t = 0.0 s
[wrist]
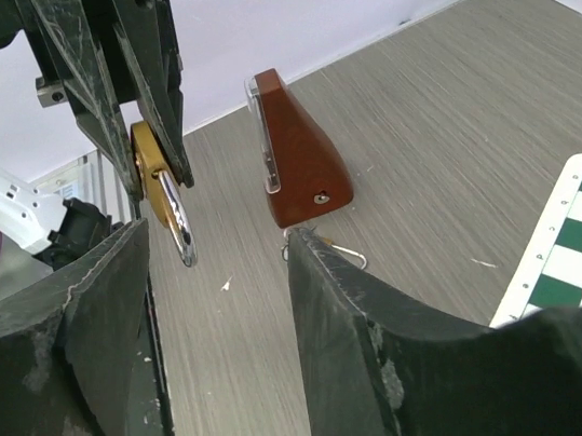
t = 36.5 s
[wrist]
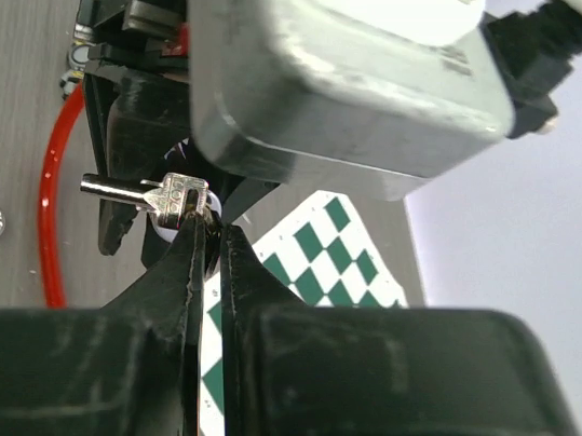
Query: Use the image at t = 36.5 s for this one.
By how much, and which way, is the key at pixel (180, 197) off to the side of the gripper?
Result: About 1.1 cm left, I think.
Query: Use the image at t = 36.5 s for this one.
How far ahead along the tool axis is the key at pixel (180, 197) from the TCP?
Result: Estimated 1.3 cm.
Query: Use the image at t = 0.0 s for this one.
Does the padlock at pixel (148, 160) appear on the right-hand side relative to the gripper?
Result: No
